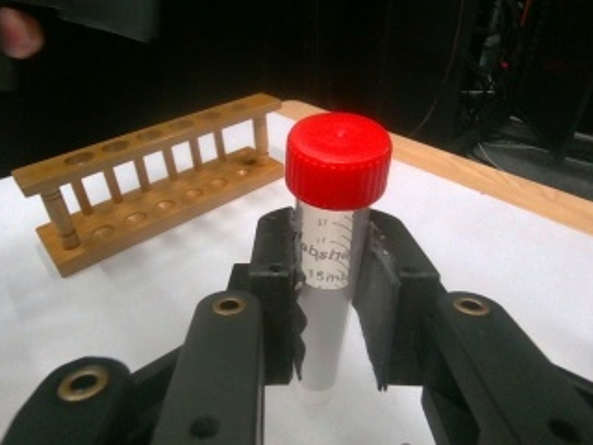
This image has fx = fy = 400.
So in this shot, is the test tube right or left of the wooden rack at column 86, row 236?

Right

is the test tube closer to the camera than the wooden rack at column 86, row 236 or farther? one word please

Closer

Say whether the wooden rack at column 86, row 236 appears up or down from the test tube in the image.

Down

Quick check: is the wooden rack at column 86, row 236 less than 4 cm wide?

No

